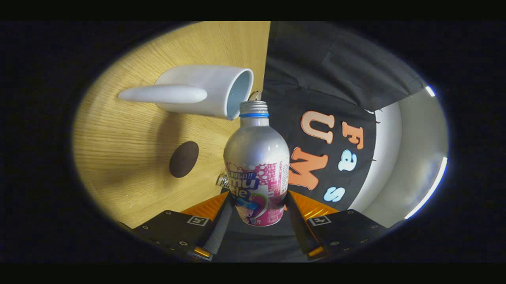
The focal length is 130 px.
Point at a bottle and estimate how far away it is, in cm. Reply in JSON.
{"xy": [257, 166], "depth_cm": 10.4}
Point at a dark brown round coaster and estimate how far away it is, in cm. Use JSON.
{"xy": [184, 159], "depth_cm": 27.2}
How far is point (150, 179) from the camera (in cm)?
16.8
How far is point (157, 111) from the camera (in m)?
0.140
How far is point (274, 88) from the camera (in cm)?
78.4
